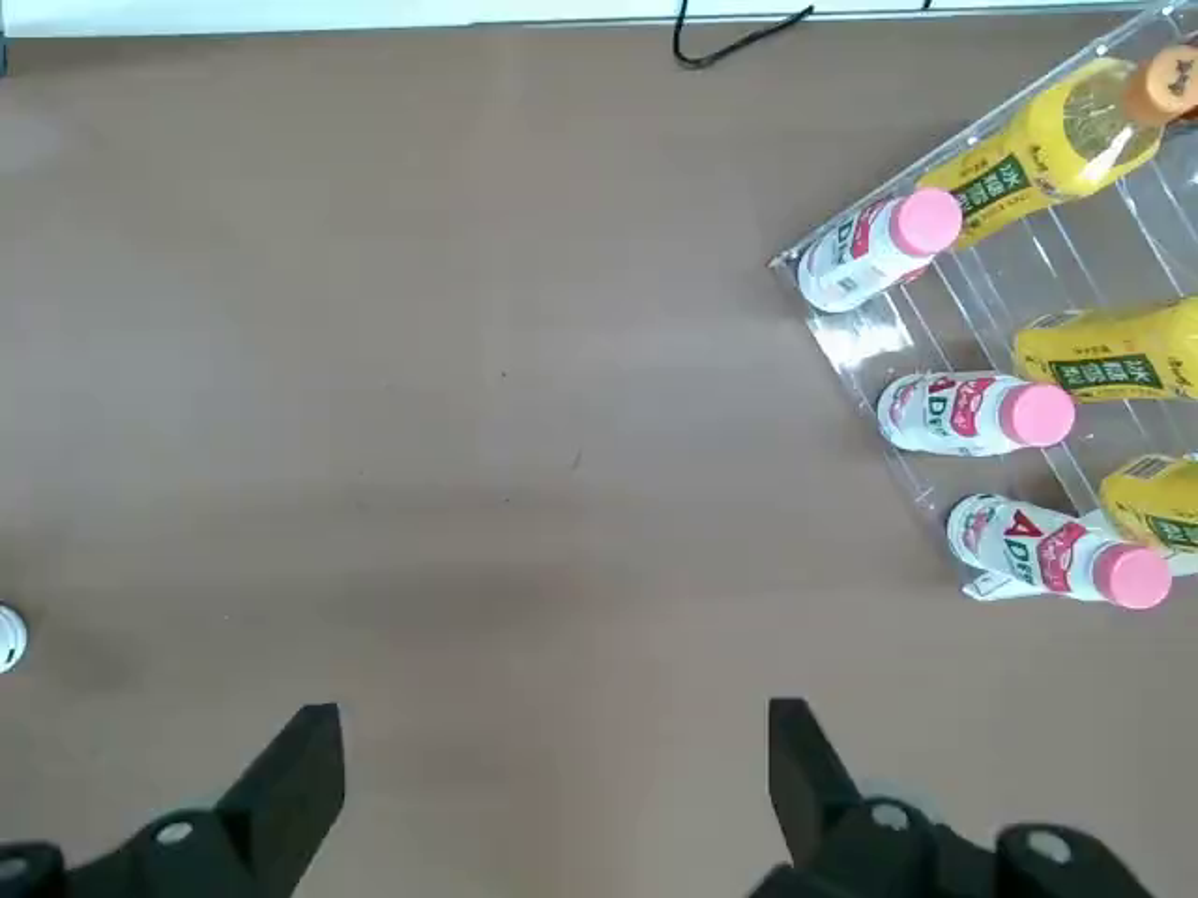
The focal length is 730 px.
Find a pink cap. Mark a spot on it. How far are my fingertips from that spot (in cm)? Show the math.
Where the fingertips would meet: at (561, 706), depth ≈ 15.6 cm
Pink cap: at (925, 223), depth ≈ 43.7 cm
Ahead = object depth - fingertip depth = 43.7 - 15.6 = 28.1 cm
Right of the fingertips ≈ 20.5 cm
Down from the fingertips ≈ -19.3 cm
Straight-line distance = sqrt(ahead^2 + right^2 + down^2) = sqrt(28.1^2 + 20.5^2 + (-19.3)^2) = 39.8 cm
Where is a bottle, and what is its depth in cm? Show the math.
Location: (1088, 130)
Edges: (1042, 92), (1101, 187)
Span in the image = sqrt((1101 - 1042)^2 + (187 - 92)^2) = 112 px
Actual span ≈ 5.9 cm
Distance from the camera = focal length * actual span / span in the image = 730 * 5.9 / 112 = 38.5 cm
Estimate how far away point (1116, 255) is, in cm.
62.3
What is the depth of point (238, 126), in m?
0.631
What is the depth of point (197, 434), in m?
0.646
